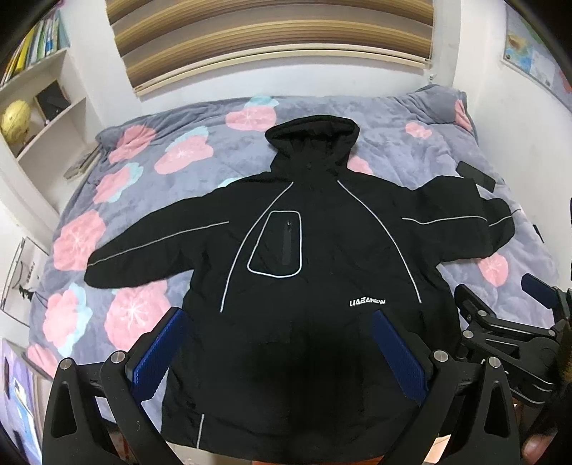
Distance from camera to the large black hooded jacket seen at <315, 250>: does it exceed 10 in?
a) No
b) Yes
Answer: b)
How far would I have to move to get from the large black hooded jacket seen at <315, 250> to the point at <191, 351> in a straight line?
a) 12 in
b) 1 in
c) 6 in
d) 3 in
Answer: a)
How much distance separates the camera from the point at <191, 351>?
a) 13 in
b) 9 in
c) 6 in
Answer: a)
